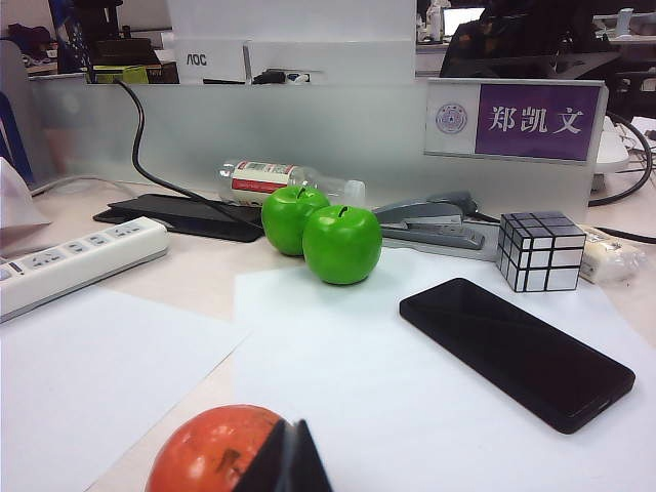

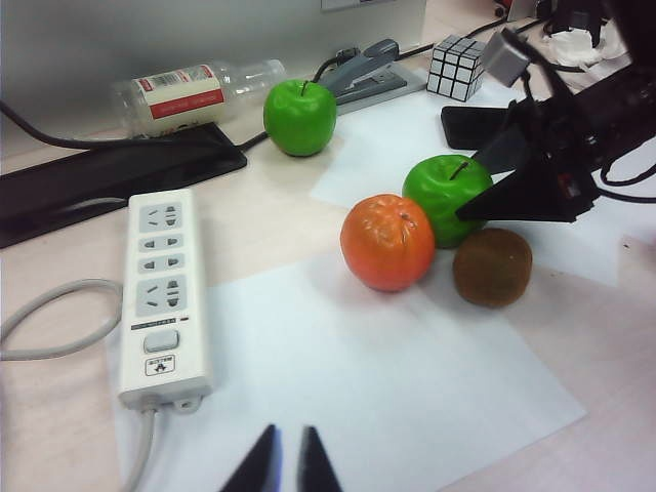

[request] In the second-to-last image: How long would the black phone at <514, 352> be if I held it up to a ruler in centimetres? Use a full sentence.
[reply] Along its longest axis, the black phone at <514, 352> measures 17 cm.
